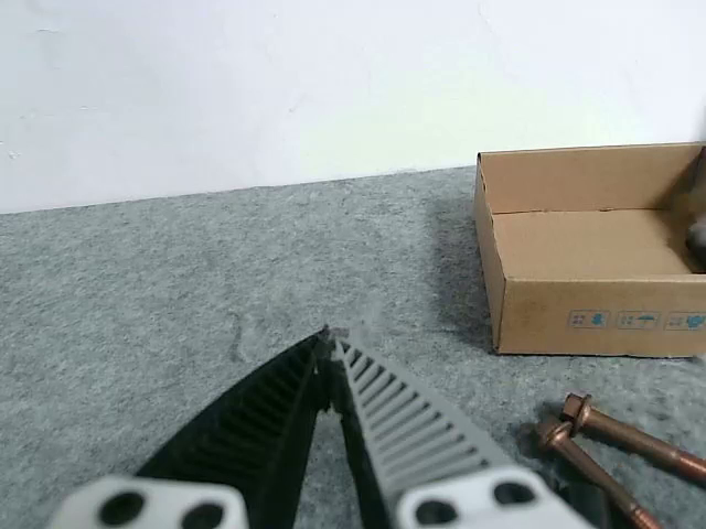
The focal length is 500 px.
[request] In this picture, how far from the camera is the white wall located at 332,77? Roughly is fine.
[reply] The white wall located at 332,77 has a depth from the camera of 16 inches.
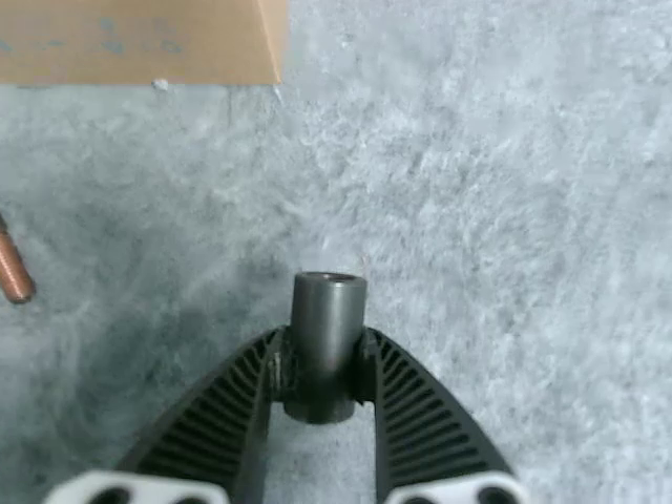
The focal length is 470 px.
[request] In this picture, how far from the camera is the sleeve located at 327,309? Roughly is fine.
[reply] The sleeve located at 327,309 has a depth from the camera of 5 inches.
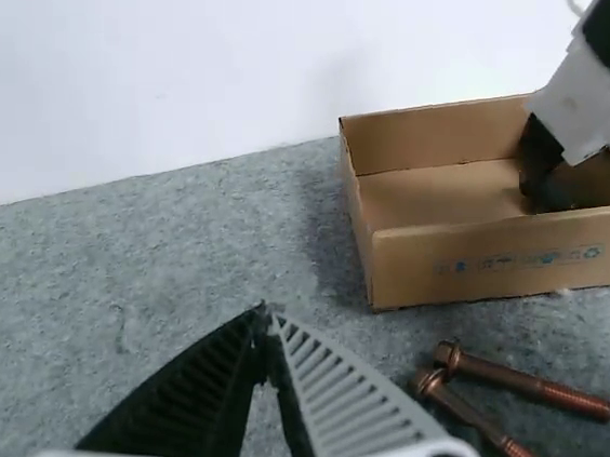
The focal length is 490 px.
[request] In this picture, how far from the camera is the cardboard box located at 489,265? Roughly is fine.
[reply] The cardboard box located at 489,265 has a depth from the camera of 10 inches.
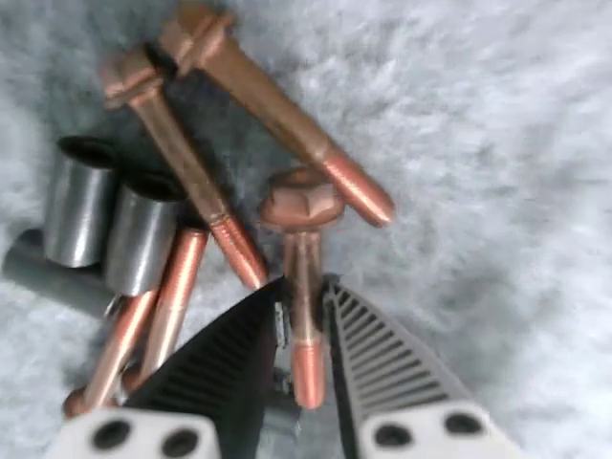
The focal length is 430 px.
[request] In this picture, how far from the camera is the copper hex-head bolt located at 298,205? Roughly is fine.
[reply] The copper hex-head bolt located at 298,205 has a depth from the camera of 4 inches.
